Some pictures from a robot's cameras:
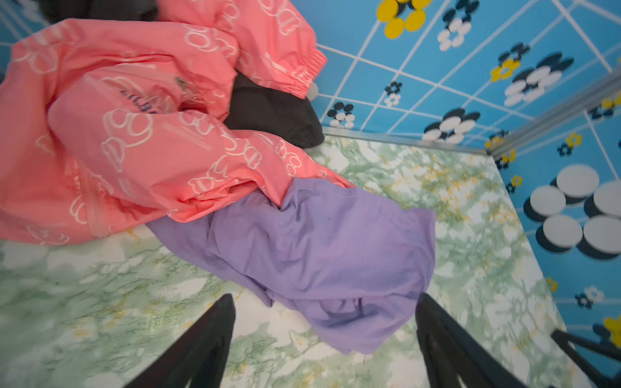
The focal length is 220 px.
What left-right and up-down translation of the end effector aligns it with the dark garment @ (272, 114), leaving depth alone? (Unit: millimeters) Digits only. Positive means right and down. (-90, -11)
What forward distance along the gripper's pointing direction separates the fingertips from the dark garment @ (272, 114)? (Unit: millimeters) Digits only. 355
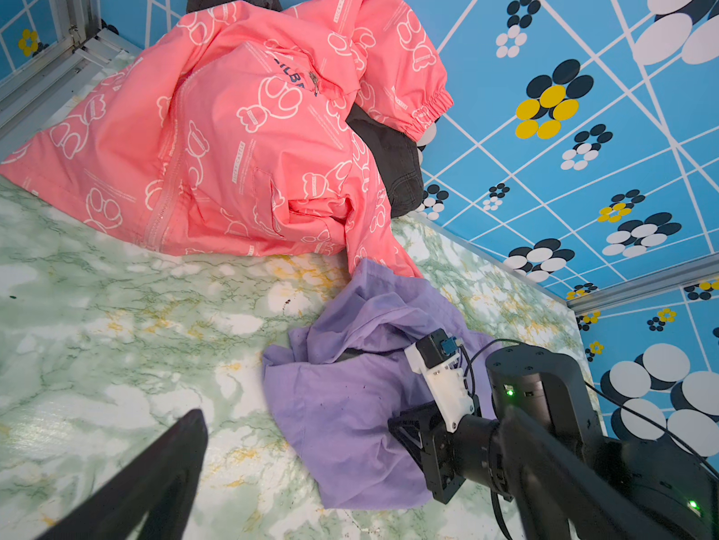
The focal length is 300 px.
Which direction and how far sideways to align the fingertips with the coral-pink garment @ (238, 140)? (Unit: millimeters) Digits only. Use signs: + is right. -104
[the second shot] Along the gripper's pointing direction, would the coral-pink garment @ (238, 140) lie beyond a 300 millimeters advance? no
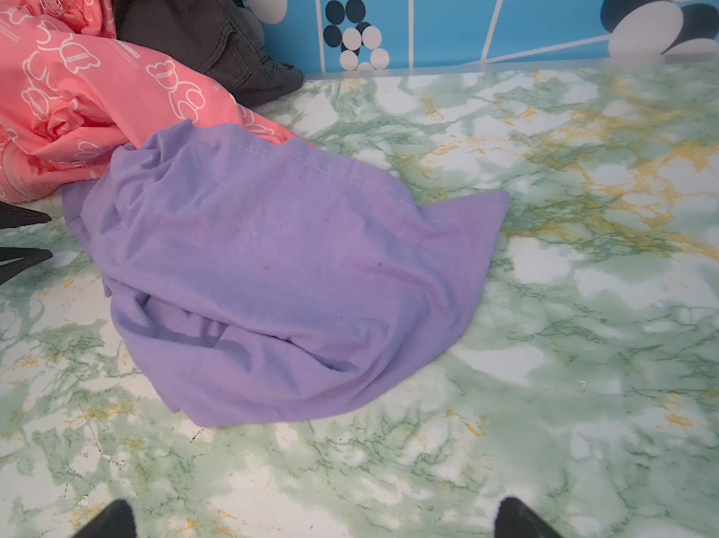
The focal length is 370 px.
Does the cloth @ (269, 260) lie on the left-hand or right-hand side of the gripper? left
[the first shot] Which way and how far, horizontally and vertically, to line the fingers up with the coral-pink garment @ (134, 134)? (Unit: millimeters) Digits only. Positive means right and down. (-198, -26)
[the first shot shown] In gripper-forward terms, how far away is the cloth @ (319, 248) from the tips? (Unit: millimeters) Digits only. 216
